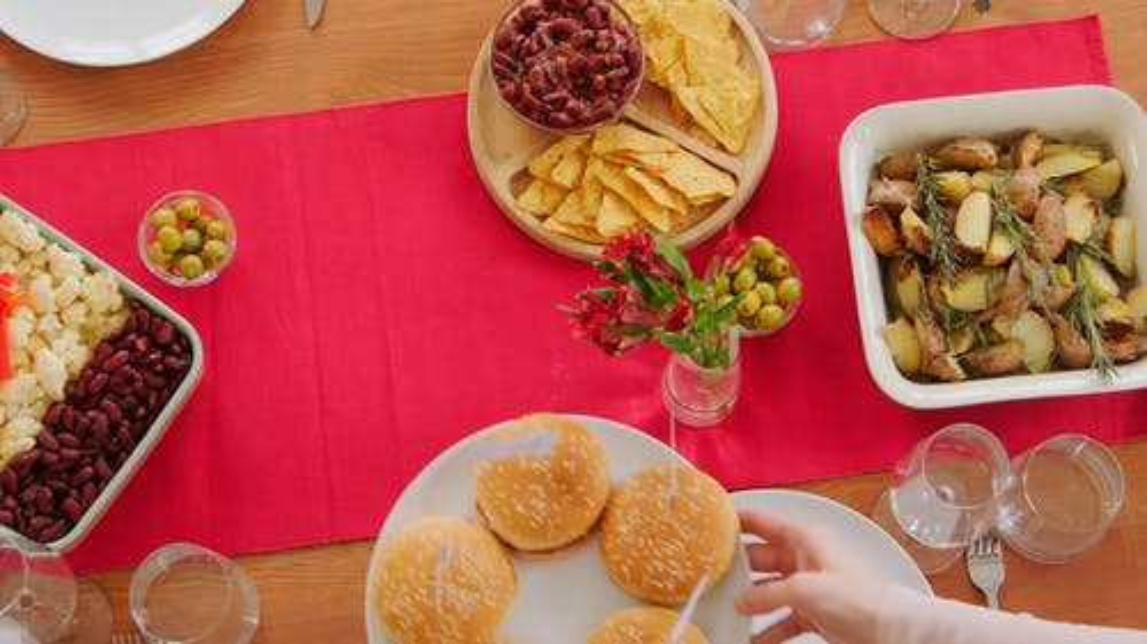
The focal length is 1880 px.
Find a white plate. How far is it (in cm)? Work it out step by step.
Pixel: (563, 576)
Edges: (398, 507), (746, 622)
Size in pixels = sqrt((746 - 398)**2 + (622 - 507)**2) = 367 px
Physical size ~ 25.7 cm
Distance = focal length * physical size / size in pixels = 1880 * 25.7 / 367 = 131.7 cm
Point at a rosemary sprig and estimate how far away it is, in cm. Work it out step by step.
Pixel: (1086, 310)
Edges: (1074, 244), (1106, 381)
Size in pixels = sqrt((1106 - 1074)**2 + (381 - 244)**2) = 141 px
Physical size ~ 10.7 cm
Distance = focal length * physical size / size in pixels = 1880 * 10.7 / 141 = 142.7 cm
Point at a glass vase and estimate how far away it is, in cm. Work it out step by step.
Pixel: (703, 386)
Edges: (670, 411), (739, 356)
Size in pixels = sqrt((739 - 670)**2 + (411 - 356)**2) = 88 px
Physical size ~ 7.0 cm
Distance = focal length * physical size / size in pixels = 1880 * 7.0 / 88 = 149.5 cm
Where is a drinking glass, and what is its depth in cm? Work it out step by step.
Pixel: (943, 493)
Edges: (909, 553), (985, 429)
Size in pixels = sqrt((985 - 909)**2 + (553 - 429)**2) = 145 px
Physical size ~ 11.3 cm
Distance = focal length * physical size / size in pixels = 1880 * 11.3 / 145 = 146.5 cm
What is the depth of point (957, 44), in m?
1.59
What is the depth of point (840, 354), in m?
1.52
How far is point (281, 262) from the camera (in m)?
1.56
